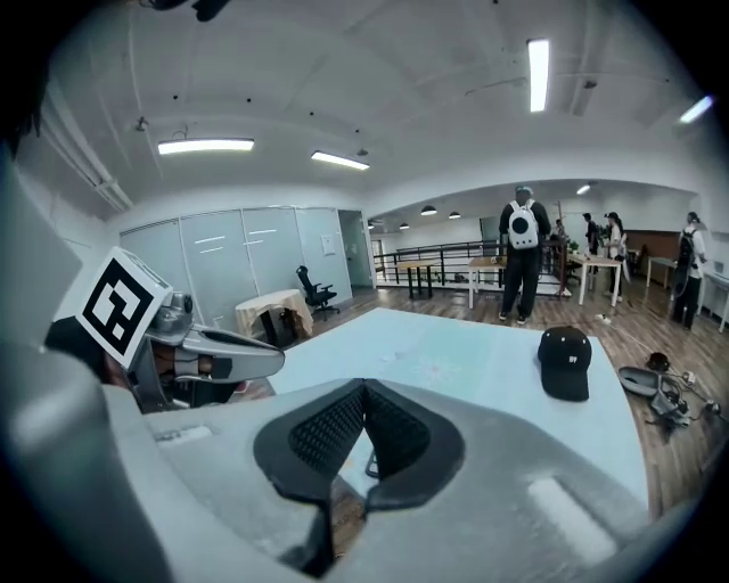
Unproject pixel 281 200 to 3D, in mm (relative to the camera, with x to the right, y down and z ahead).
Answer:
(-1689, -1837, 2951)

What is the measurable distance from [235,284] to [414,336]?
3072 millimetres

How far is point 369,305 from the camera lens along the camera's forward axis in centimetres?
358.9

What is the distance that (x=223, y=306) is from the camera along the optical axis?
94.34 inches

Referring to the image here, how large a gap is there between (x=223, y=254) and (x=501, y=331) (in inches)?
139.50

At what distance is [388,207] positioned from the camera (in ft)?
13.642

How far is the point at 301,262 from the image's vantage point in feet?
11.098

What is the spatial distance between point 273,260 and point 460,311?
3.414 meters

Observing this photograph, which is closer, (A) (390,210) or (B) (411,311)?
(B) (411,311)

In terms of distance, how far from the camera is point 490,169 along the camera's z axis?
2.453 metres

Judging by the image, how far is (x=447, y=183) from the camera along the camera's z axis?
3.098 metres

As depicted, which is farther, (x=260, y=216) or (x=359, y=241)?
(x=359, y=241)

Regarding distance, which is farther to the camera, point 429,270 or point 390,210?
point 390,210

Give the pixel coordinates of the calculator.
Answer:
(370,465)

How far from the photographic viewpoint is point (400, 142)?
3.135 metres

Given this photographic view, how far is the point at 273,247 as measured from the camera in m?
2.958

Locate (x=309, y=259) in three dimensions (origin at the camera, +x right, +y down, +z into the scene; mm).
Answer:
(-1233, -735, 3503)

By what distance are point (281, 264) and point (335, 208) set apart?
187.8cm
